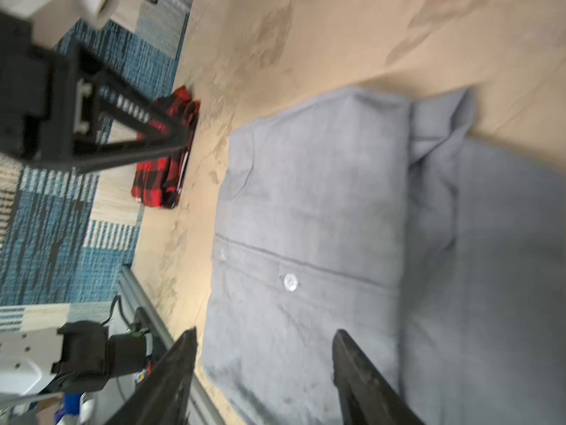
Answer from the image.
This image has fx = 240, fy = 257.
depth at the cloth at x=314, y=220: 17 cm.
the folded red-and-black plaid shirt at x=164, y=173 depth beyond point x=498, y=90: 28 cm.
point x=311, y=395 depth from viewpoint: 17 cm.
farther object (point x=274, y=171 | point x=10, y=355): Point x=10, y=355.
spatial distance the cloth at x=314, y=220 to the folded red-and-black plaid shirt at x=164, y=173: 36 cm.
